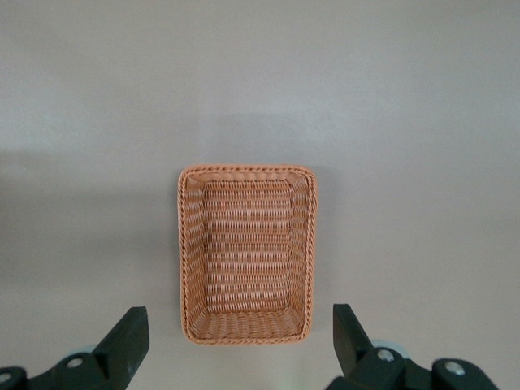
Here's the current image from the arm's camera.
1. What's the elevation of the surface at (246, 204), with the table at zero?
About 0.0 cm
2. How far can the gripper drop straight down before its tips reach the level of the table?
About 44.6 cm
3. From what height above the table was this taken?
About 60.0 cm
